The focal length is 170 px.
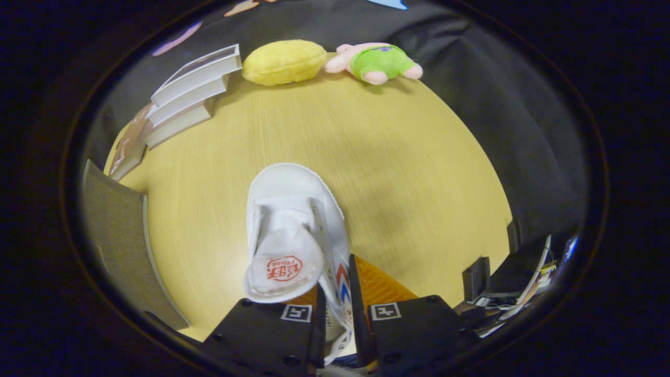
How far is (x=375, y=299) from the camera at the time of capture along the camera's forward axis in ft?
0.257

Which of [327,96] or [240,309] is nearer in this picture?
[240,309]

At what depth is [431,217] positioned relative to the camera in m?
0.211

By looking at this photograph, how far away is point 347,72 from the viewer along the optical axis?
0.991ft

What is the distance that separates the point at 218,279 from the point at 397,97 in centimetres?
47.0

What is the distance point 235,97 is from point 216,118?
70 millimetres

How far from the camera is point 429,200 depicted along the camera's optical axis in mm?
218

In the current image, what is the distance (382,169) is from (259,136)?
18.5 cm

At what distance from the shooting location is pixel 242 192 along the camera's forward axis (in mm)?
188

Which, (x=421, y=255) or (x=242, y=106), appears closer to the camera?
(x=421, y=255)

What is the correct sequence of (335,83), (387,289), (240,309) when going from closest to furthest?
(240,309) → (387,289) → (335,83)

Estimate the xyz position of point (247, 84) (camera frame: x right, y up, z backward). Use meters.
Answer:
(-0.200, 0.277, -0.255)

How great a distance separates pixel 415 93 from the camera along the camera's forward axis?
30.8 cm

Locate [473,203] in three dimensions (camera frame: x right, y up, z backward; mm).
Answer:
(229, -16, -227)

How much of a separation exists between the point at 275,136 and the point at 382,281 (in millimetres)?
238

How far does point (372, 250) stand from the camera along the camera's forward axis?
0.617 ft

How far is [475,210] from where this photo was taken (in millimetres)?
223

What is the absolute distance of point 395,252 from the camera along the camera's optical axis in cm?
19.1

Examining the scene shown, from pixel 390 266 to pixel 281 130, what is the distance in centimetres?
25.9

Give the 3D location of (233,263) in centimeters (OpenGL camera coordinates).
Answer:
(-12.3, -9.1, -15.7)

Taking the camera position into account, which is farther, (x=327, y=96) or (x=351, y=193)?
(x=327, y=96)

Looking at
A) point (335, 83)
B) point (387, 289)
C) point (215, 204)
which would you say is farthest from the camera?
point (335, 83)

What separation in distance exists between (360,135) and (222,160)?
0.678ft
